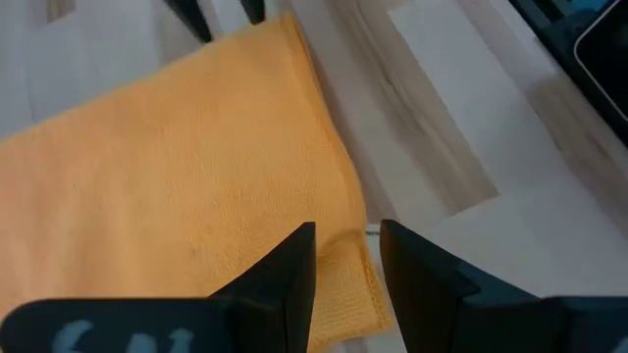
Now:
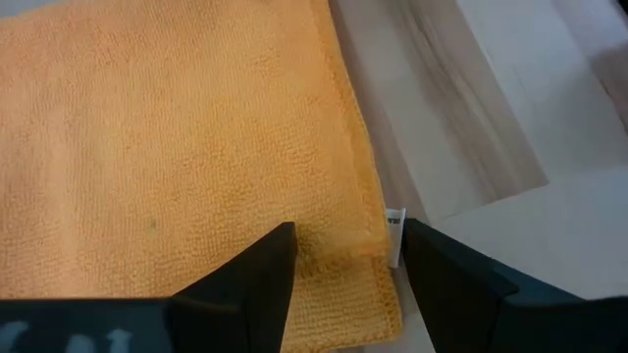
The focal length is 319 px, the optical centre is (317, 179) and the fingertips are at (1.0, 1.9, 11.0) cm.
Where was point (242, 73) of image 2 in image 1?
[251, 131]
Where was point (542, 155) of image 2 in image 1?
[492, 173]
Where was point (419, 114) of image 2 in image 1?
[393, 151]
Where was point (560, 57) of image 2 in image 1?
[499, 94]
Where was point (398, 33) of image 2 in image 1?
[372, 89]
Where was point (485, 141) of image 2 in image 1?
[446, 167]
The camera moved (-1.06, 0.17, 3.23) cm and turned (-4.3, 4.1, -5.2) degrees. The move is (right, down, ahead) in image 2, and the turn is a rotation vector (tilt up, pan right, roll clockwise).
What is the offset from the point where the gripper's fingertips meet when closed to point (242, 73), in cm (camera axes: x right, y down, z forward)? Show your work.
Match in image 1: (251, 131)
Lens distortion: small
Without the rotation = (251, 131) rotated by (4.3, -4.1, 5.2) degrees = (232, 98)
Parallax in y = 98 - 73 = 25 px
Pixels from centre = 98 - 179 = -81 px
Depth = (focal length * move down - pixels from centre * move ahead) / parallax = (319 * 0.17 - (-81) * 3.23) / 25 = (54.23 - (-261.63)) / 25 = 315.86 / 25 = 12.6 cm
Right of the camera = (x - centre x) * depth / focal length = (242 - 317) * 12.6 / 319 = -3.0 cm
Down from the camera = (y - centre y) * depth / focal length = (73 - 179) * 12.6 / 319 = -4.2 cm
Offset = (right, down, depth) - fingertips = (-3.0, -4.2, 12.6) - (1.0, 1.9, 11.0) = (-4.0, -6.1, 1.6) cm
Between the fingers? no
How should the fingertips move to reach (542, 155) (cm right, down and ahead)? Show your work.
Match in image 1: (492, 173)
Lens distortion: small
Without the rotation = (492, 173) rotated by (4.3, -4.1, 5.2) degrees = (465, 164)
Parallax in x = 465 - 542 = -77 px
Pixels from centre = 465 - 317 = 148 px
Depth = (focal length * move right - pixels from centre * move ahead) / parallax = (319 * (-1.06) - 148 * 3.23) / (-77) = (-338.14 - 478.04) / (-77) = -816.18 / (-77) = 10.6 cm
Right of the camera = (x - centre x) * depth / focal length = (542 - 317) * 10.6 / 319 = 7.5 cm
Down from the camera = (y - centre y) * depth / focal length = (155 - 179) * 10.6 / 319 = -0.8 cm
Offset = (right, down, depth) - fingertips = (7.5, -0.8, 10.6) - (1.0, 1.9, 11.0) = (6.5, -2.7, -0.4) cm
Between the fingers? no
